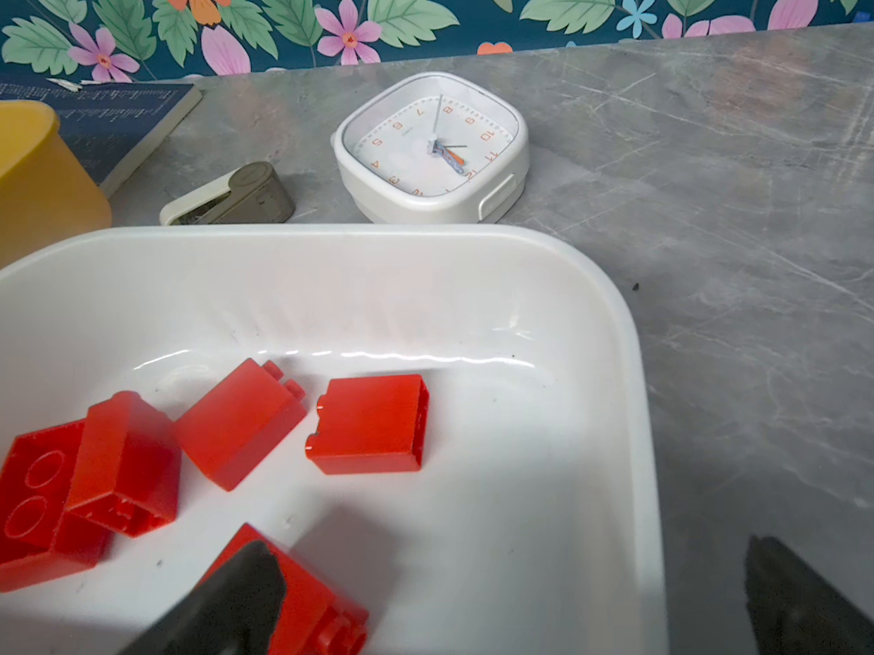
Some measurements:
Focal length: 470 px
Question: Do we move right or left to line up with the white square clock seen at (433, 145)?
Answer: left

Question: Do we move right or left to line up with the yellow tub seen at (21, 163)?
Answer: left

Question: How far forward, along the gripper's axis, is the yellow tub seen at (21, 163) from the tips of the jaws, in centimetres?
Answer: 16.8 centimetres

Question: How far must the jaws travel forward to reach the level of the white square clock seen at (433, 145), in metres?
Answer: 0.198 metres

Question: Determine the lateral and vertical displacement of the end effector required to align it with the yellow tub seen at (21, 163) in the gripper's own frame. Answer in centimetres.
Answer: left: 23.5 centimetres, then up: 3.9 centimetres

